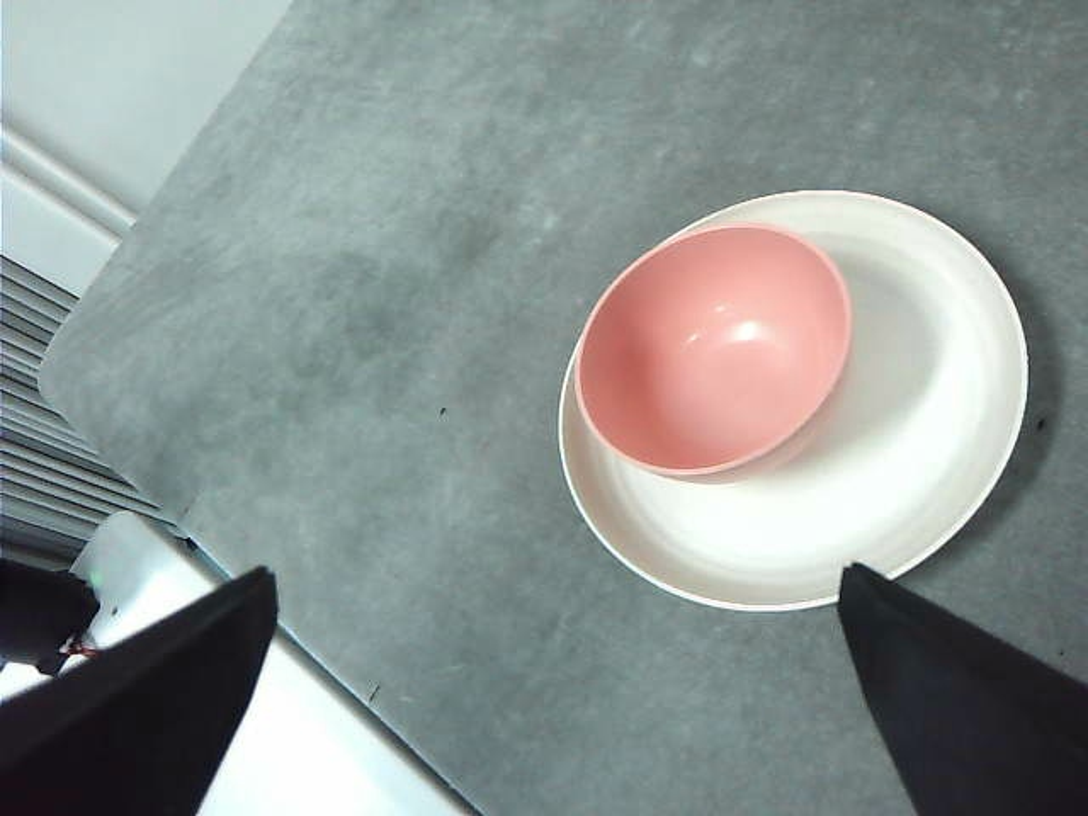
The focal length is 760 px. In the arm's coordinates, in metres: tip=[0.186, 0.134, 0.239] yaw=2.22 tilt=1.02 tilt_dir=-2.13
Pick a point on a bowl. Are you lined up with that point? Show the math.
Bowl: pixel (714, 349)
Spot straight below the gripper: (853, 758)
Offset right in the image ~ -0.028 m
Offset up in the image ~ 0.187 m
Image right, in the arm's axes = (cos(yaw), sin(yaw)) = (cos(2.22), sin(2.22)) = (-0.605, 0.797)
Image up, in the arm's axes = (-sin(yaw), cos(yaw)) = (-0.797, -0.605)
Move = offset right * image right + offset up * image up = -0.028 * (-0.605, 0.797) + 0.187 * (-0.797, -0.605) = (-0.132, -0.135) m
New position = tip + move = (0.186, 0.134) + (-0.132, -0.135) = (0.054, -0.001) m
Length of the move = sqrt((-0.132)**2 + (-0.135)**2) = 0.189 m
Lined up (within 0.02 m)? 0.189 >= 0.02, so no
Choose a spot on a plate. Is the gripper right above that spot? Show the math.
Plate: pixel (918, 442)
Spot straight below the gripper: (853, 758)
Offset right in the image ~ 0.050 m
Offset up in the image ~ 0.116 m
Image right, in the arm's axes = (cos(yaw), sin(yaw)) = (cos(2.22), sin(2.22)) = (-0.605, 0.797)
Image up, in the arm's axes = (-sin(yaw), cos(yaw)) = (-0.797, -0.605)
Move = offset right * image right + offset up * image up = 0.050 * (-0.605, 0.797) + 0.116 * (-0.797, -0.605) = (-0.123, -0.030) m
New position = tip + move = (0.186, 0.134) + (-0.123, -0.030) = (0.063, 0.104) m
Length of the move = sqrt((-0.123)**2 + (-0.030)**2) = 0.127 m
Lined up (within 0.02 m)? 0.127 >= 0.02, so no
